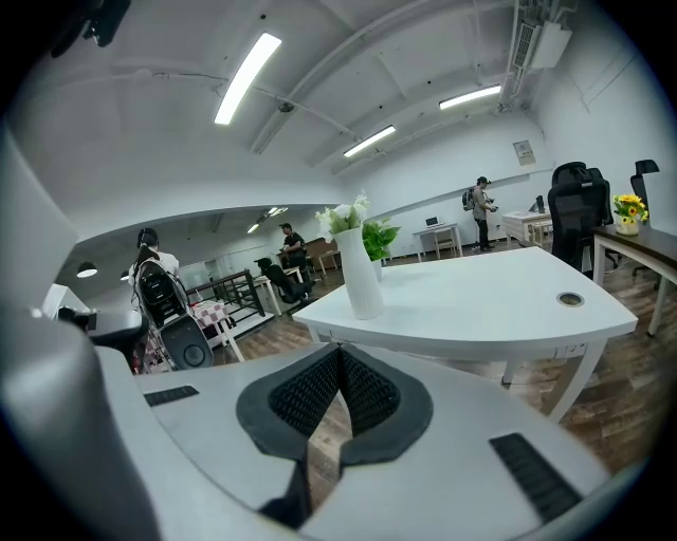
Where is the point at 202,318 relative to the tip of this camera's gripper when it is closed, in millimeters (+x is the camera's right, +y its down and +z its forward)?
(-1320, 474, 1132)

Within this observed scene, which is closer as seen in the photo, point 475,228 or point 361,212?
point 361,212

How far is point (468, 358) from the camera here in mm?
217

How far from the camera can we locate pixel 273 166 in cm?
317.2

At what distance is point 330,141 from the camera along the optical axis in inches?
132.81

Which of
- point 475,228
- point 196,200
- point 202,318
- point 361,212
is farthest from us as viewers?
point 475,228

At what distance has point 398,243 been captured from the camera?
424.2 cm

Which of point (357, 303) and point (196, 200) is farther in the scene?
point (196, 200)

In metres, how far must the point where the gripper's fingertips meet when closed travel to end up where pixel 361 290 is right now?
0.310

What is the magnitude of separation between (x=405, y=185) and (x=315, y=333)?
4176 millimetres

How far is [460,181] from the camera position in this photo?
110.36 inches

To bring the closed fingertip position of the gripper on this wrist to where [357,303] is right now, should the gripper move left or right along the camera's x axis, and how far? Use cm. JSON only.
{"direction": "right", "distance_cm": 5.3}

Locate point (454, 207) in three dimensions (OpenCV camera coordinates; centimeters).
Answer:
(260.1, -128.8, 308.6)

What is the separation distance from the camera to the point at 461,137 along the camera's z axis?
2.447 metres

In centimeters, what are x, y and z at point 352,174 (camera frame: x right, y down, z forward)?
(40.0, -270.4, 448.2)

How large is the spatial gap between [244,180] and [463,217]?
4.695 meters

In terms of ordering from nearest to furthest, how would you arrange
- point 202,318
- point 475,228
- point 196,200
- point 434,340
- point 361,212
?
point 434,340, point 361,212, point 202,318, point 196,200, point 475,228

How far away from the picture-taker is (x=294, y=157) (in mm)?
3604

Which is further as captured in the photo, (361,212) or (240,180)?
(240,180)

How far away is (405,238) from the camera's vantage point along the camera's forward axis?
4.064 meters

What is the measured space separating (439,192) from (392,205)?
1.215 meters

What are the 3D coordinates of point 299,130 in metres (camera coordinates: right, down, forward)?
(-0.818, -2.768, 2.707)

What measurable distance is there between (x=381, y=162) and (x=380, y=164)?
0.063 meters

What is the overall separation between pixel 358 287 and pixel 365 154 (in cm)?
456.2

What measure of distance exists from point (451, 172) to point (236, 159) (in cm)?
452.7

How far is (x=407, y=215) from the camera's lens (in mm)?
3853

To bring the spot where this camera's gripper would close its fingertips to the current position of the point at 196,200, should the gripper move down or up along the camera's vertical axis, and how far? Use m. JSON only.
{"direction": "up", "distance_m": 1.119}
